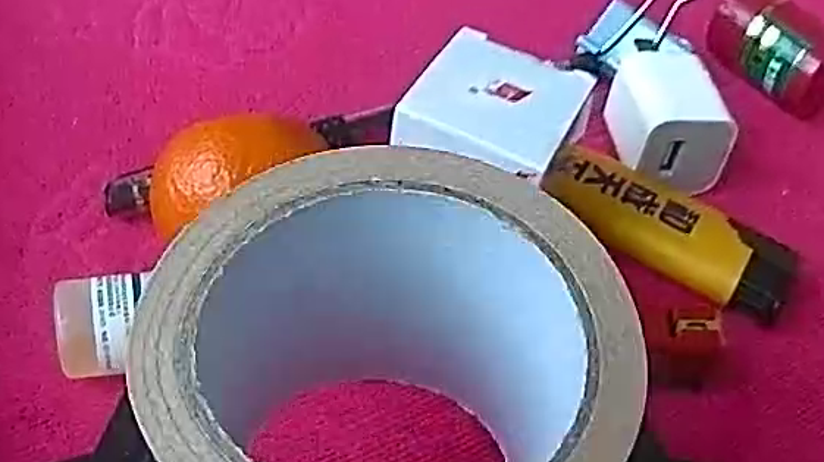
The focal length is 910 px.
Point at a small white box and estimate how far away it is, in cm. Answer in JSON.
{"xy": [488, 101], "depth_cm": 17.8}
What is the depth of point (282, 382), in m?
0.118
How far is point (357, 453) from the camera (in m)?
0.173
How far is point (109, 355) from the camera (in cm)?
16.8
